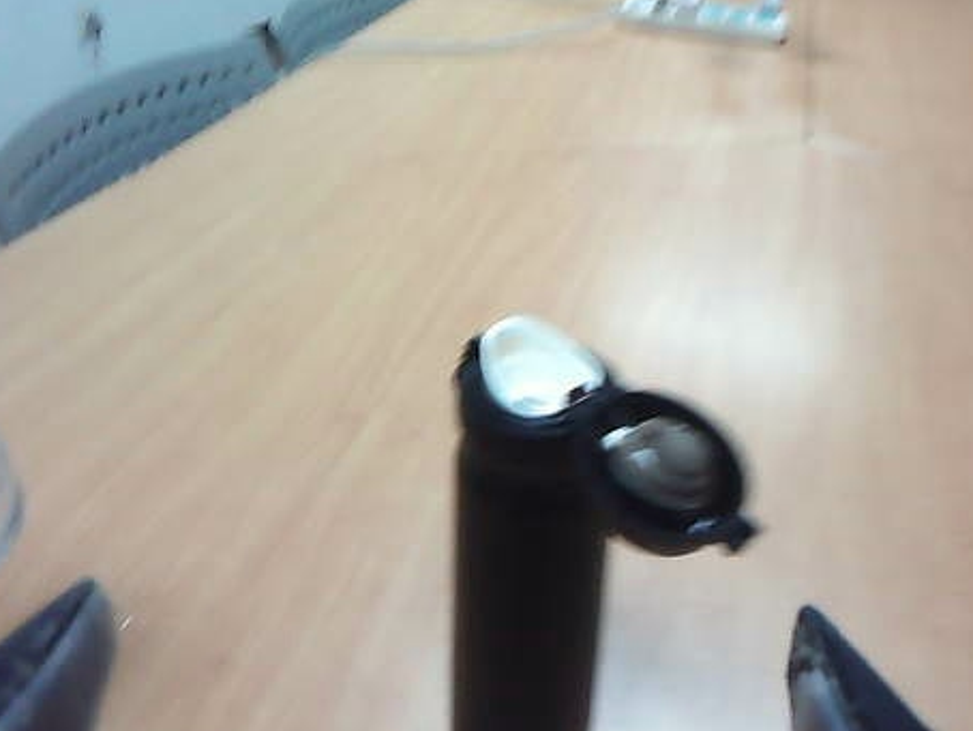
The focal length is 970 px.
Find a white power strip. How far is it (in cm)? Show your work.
Location: (644, 9)
Edge pixels: (623, 5), (786, 27)
Size in the image = sqrt((786 - 623)^2 + (27 - 5)^2) = 164 px
Real size ≈ 30.0 cm
Distance = focal length * real size / size in the image = 970 * 30.0 / 164 = 177.4 cm
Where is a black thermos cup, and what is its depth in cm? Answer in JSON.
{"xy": [573, 459], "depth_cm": 33.4}
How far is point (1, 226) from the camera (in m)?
0.909
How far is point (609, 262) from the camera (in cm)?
91.9
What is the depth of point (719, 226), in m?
1.006
